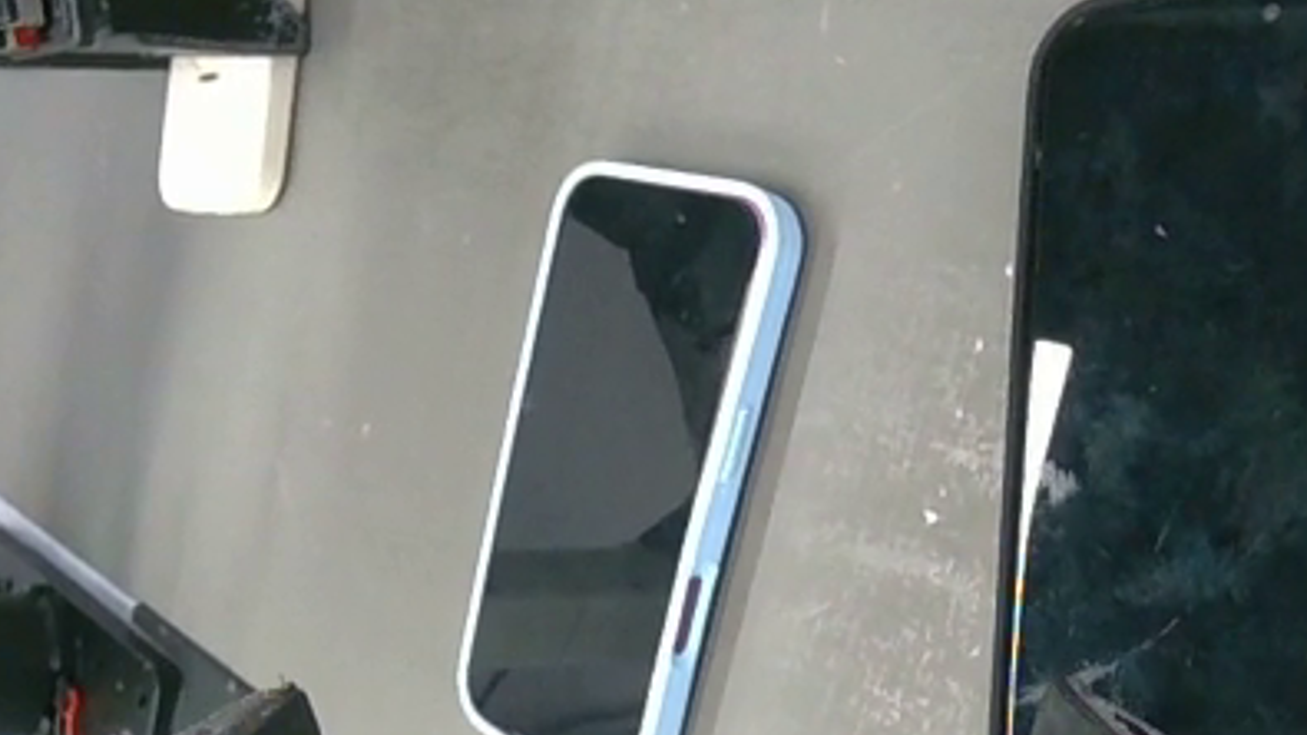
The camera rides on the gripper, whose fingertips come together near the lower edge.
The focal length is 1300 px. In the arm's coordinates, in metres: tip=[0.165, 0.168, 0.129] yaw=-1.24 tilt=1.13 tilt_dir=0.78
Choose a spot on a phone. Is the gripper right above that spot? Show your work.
Phone: at (666, 269)
Going straight down, the gripper lands at: (1124, 685)
Offset right in the picture: about -0.104 m
Offset up in the picture: about 0.094 m
Picture right, in the arm's axes = (cos(yaw), sin(yaw)) = (cos(-1.24), sin(-1.24)) = (0.325, -0.946)
Picture up, in the arm's axes = (-sin(yaw), cos(yaw)) = (0.946, 0.325)
Move = offset right * picture right + offset up * picture up = -0.104 * (0.325, -0.946) + 0.094 * (0.946, 0.325) = (0.055, 0.129) m
New position = tip + move = (0.165, 0.168) + (0.055, 0.129) = (0.220, 0.297) m
Distance to move = sqrt(0.055^2 + 0.129^2) = 0.140 m
Lined up (within 0.02 m)? 0.140 >= 0.02, so no
